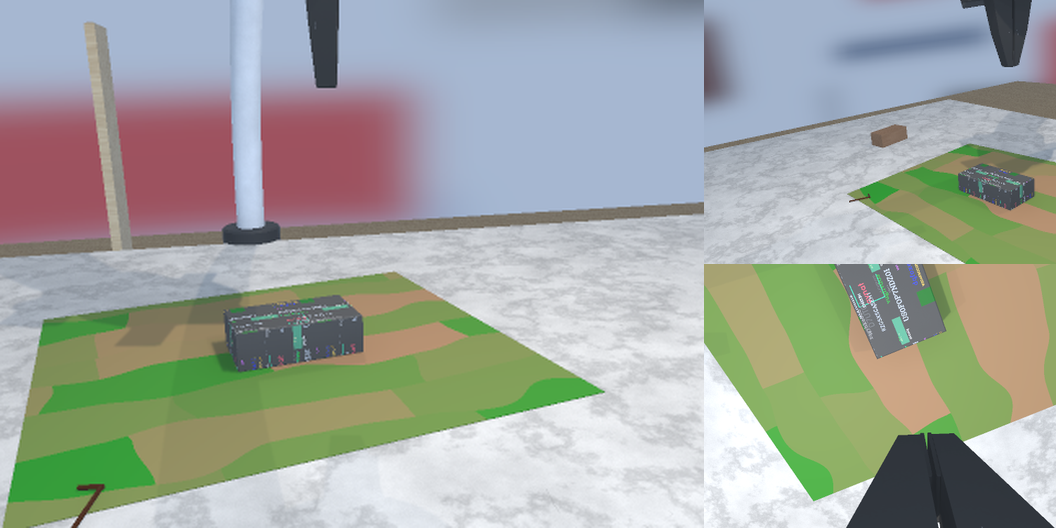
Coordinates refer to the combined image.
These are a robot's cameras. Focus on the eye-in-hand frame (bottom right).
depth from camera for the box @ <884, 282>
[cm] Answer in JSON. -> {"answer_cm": 27.1}
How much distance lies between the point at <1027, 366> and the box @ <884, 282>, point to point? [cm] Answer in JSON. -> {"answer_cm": 16.9}
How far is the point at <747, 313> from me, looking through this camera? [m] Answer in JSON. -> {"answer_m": 0.317}
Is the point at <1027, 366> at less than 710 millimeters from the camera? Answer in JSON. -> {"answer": true}
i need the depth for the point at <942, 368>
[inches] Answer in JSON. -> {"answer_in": 13.2}
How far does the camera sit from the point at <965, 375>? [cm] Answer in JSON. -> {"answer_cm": 33.8}
